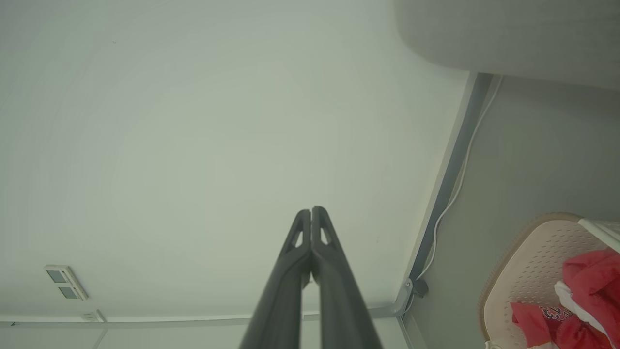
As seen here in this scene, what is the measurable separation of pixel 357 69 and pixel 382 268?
2.225 ft

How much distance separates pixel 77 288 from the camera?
0.716 metres

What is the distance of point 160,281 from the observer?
74.9 cm

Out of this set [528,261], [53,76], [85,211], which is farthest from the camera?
[85,211]

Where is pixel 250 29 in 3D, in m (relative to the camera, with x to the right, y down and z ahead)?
(-0.115, -0.291, 0.478)

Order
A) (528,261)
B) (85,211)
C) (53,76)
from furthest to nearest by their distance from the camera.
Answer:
(85,211)
(53,76)
(528,261)

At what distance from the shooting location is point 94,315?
30.97 inches

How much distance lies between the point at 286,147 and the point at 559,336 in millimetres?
592

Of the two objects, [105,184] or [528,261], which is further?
[105,184]

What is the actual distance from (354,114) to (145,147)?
507 mm

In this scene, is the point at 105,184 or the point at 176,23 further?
the point at 105,184

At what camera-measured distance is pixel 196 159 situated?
587 mm

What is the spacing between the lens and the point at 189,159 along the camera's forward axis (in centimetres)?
58.7

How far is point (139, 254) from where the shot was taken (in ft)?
2.272

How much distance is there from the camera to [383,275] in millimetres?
876

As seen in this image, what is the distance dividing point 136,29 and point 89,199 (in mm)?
439

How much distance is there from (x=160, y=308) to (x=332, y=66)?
0.936 m

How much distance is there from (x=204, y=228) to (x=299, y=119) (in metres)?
0.408

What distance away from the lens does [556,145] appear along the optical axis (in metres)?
0.436

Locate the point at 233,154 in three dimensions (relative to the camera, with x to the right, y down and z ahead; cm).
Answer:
(-18.4, -4.6, 59.0)

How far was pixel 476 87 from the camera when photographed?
0.575m

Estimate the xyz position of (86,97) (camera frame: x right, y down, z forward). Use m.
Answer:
(-0.465, -0.161, 0.487)
